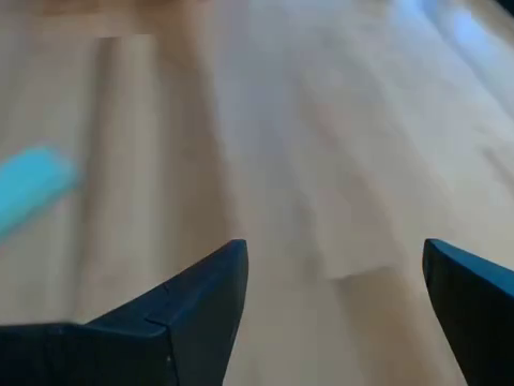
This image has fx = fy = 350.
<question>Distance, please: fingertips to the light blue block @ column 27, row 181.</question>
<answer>18 centimeters</answer>
